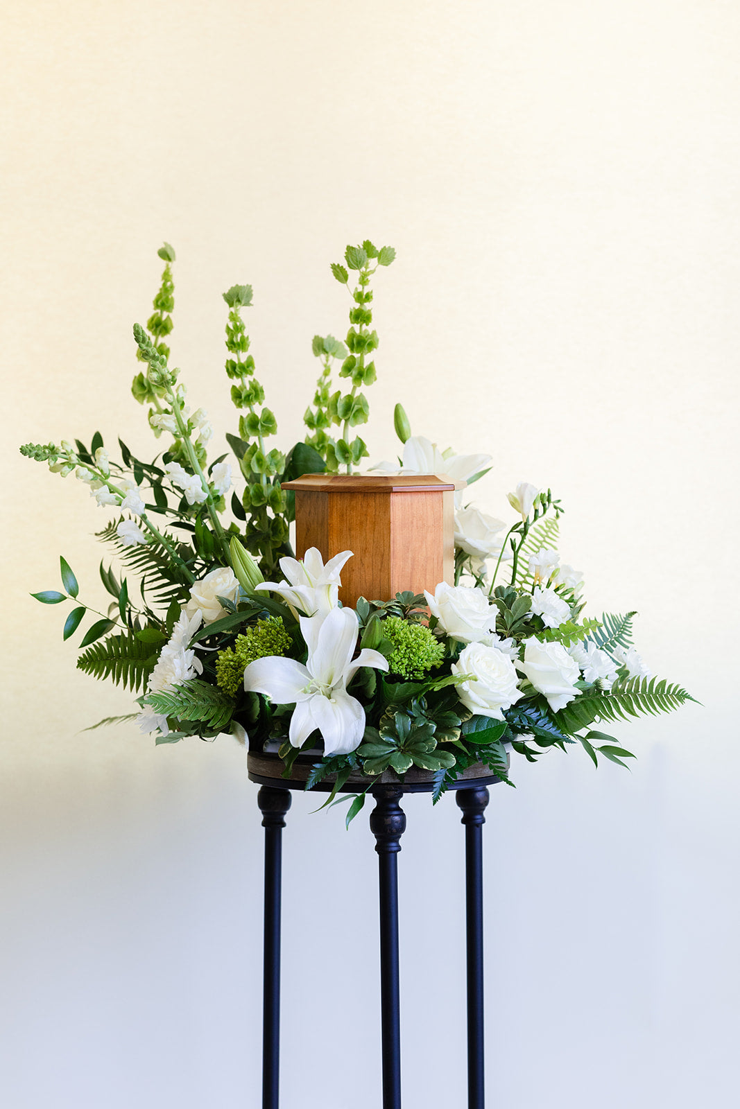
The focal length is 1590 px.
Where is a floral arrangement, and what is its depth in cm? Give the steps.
Position in the image: (299, 624)
Edge pixels: (27, 446), (626, 751)
Size in pixels = √((626 − 27)² + (751 − 446)²) = 672 px
True size ≈ 76.0 cm
Depth = focal length × true size / size in pixels = 1590 × 76.0 / 672 = 179.8 cm
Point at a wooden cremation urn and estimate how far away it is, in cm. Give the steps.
Position in the image: (379, 529)
Edge pixels: (283, 487), (454, 549)
Size in pixels = √((454 − 283)² + (549 − 487)²) = 182 px
True size ≈ 20.6 cm
Depth = focal length × true size / size in pixels = 1590 × 20.6 / 182 = 180.0 cm
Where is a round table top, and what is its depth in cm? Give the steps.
Position in the image: (355, 782)
Edge pixels: (246, 769), (499, 780)
Size in pixels = √((499 − 246)² + (780 − 769)²) = 253 px
True size ≈ 27.8 cm
Depth = focal length × true size / size in pixels = 1590 × 27.8 / 253 = 174.7 cm
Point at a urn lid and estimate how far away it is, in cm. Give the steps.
Position in the image: (373, 482)
Edge pixels: (282, 485), (466, 482)
Size in pixels = √((466 − 282)² + (485 − 482)²) = 184 px
True size ≈ 20.8 cm
Depth = focal length × true size / size in pixels = 1590 × 20.8 / 184 = 179.7 cm
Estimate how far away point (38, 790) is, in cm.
257.1
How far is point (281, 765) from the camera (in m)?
1.741
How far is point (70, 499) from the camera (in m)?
2.595
